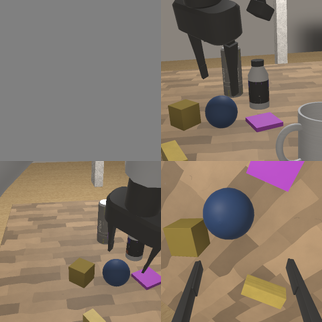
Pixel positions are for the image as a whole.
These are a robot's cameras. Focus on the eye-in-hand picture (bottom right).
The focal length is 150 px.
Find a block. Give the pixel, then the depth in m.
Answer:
(187, 237), 0.212 m

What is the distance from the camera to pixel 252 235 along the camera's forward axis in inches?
9.42

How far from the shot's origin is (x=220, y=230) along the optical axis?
0.572 ft

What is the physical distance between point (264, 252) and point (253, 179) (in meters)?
0.115

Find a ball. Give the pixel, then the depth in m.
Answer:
(228,213), 0.164 m

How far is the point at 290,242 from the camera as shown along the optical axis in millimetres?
231

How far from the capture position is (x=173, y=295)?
353 mm

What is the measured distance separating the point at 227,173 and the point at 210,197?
0.055m

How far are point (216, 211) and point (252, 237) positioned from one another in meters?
0.091

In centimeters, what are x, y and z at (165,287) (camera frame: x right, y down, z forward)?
(-17.5, 10.5, 34.6)

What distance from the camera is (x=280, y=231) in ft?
0.742

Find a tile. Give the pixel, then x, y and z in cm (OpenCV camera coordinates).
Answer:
(277, 165), at (4.4, -9.2, 18.1)

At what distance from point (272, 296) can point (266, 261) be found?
0.188ft

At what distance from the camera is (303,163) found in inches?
6.88

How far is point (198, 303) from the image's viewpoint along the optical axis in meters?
0.344

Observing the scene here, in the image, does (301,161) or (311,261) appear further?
(311,261)

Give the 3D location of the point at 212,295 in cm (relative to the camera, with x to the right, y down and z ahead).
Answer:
(-6.1, 11.5, 32.2)

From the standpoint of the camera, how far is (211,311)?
346 millimetres
